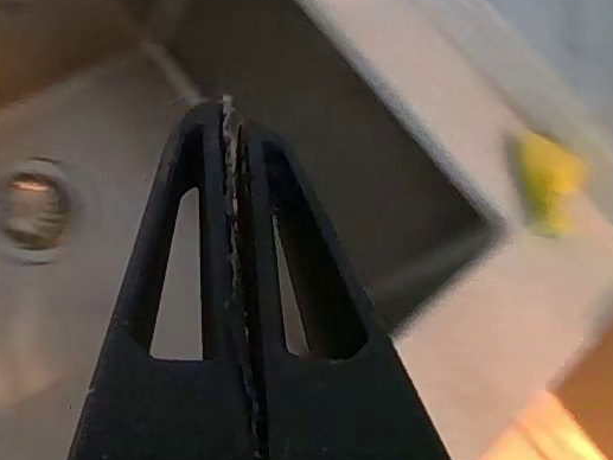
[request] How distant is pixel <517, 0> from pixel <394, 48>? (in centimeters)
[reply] That's roughly 10.7 centimeters.
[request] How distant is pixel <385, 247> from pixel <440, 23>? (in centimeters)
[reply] That's roughly 21.9 centimeters.
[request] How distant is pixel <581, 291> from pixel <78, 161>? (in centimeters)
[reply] That's roughly 45.9 centimeters.
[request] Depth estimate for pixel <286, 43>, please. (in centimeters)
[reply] 73.7 centimeters or so.
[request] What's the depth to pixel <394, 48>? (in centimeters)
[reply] Estimated at 71.3 centimeters.
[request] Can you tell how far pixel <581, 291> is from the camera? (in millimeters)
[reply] It's 673 millimeters away.
